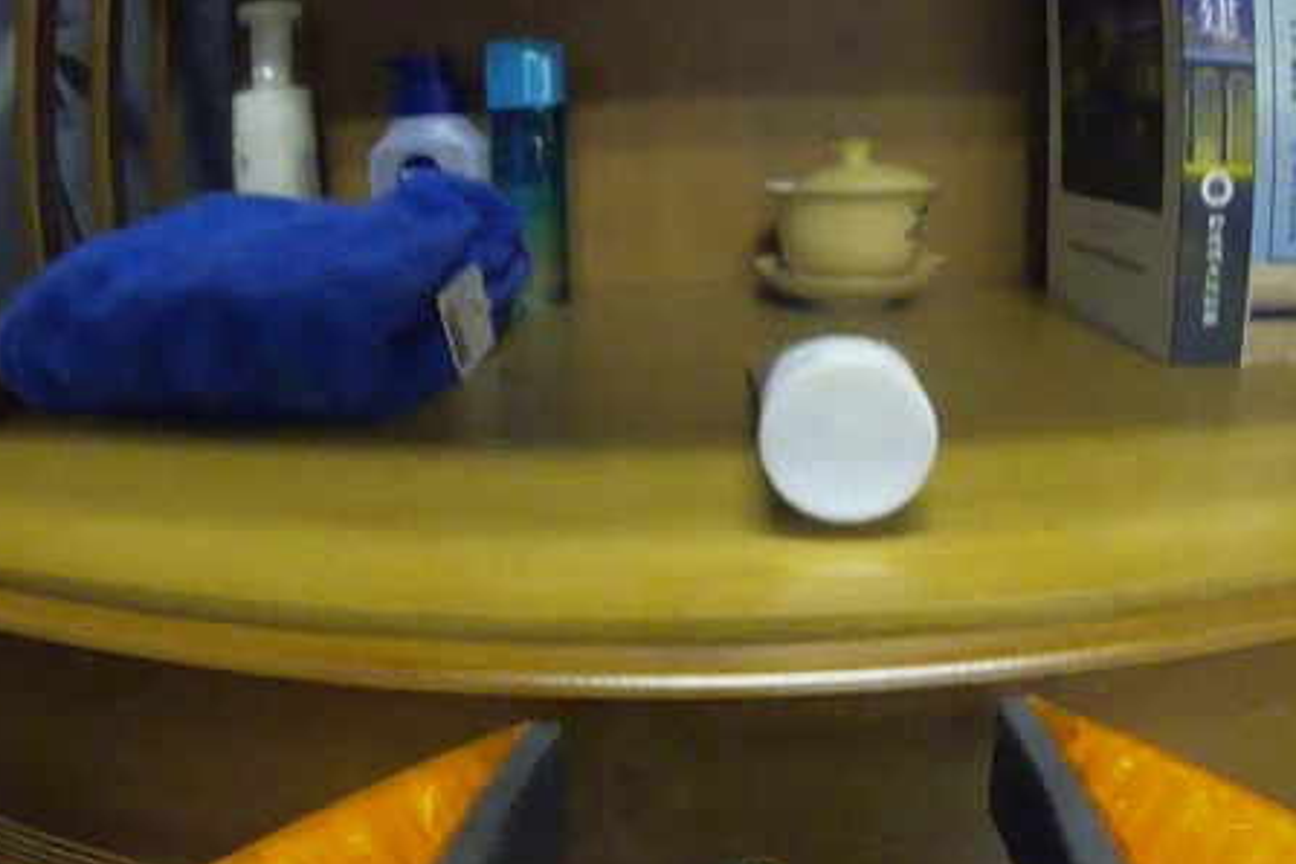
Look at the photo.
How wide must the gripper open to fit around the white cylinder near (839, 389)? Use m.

0.038 metres

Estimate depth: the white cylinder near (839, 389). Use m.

0.198 metres

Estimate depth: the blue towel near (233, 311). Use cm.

26.3 centimetres

